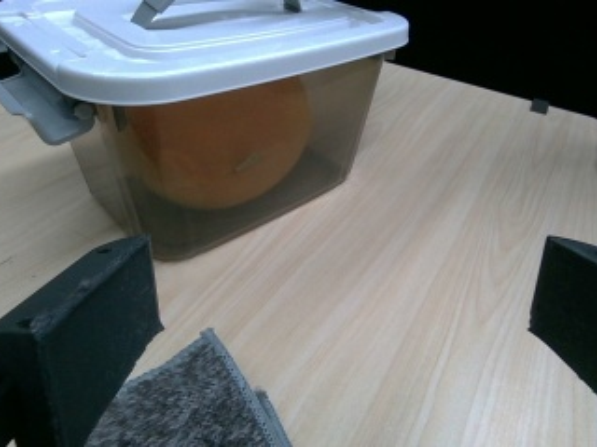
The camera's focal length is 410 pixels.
**Question:** Point to the smoky plastic box, then give the depth in centimeters.
**Answer:** 323,120, 29 centimetres

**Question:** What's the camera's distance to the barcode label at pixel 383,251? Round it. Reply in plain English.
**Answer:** I can't tell, because I don't see any barcode label.

**Question:** Estimate the true distance between the spot at pixel 411,168 and the spot at pixel 596,103. Round it. Reply in plain English.
**Answer:** The vector from the spot at pixel 411,168 to the spot at pixel 596,103 has a length of 69 centimetres.

**Question:** What's the camera depth reading for the spot at pixel 381,304? Round it. Reply in plain English.
**Answer:** Measured from the camera, the spot at pixel 381,304 is 26 centimetres away.

